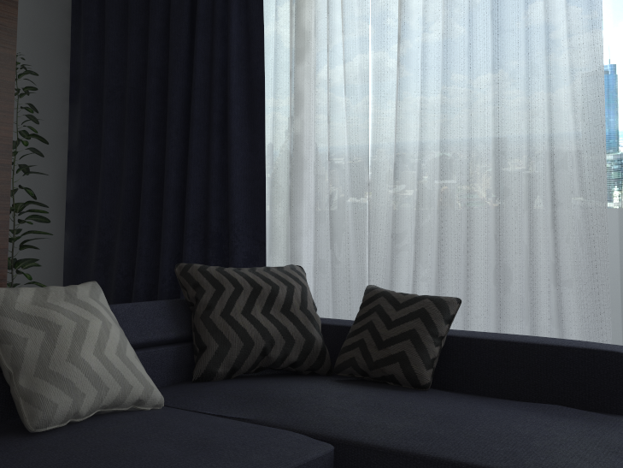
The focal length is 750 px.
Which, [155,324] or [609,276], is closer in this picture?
[155,324]

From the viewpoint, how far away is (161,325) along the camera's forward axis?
284 cm

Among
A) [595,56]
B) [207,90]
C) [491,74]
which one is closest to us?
[595,56]

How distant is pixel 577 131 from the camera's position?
3.24 metres

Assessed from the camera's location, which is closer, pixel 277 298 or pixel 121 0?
pixel 277 298

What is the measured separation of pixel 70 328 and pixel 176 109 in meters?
2.38

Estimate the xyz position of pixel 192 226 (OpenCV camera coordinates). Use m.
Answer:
(-0.68, -0.04, 4.27)

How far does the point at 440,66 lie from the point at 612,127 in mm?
826

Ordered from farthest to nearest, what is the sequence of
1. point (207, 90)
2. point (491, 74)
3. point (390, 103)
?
point (207, 90) → point (390, 103) → point (491, 74)

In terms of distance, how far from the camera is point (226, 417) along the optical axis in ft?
7.76

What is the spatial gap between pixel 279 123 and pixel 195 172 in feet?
1.91

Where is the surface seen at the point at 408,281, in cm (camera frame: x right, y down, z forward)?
(46, 22, 370)

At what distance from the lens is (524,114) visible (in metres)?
3.39

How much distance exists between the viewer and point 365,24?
3.80 metres

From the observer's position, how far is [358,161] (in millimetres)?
3829

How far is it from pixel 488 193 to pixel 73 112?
2.83 metres

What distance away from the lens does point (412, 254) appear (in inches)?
145

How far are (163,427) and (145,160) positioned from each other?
2.60 meters

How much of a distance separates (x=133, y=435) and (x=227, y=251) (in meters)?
2.28

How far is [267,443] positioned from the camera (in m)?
2.05

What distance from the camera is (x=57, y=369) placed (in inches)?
82.4

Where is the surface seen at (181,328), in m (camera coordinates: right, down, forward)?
(-0.50, 0.36, 2.91)

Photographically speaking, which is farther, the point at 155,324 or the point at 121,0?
the point at 121,0
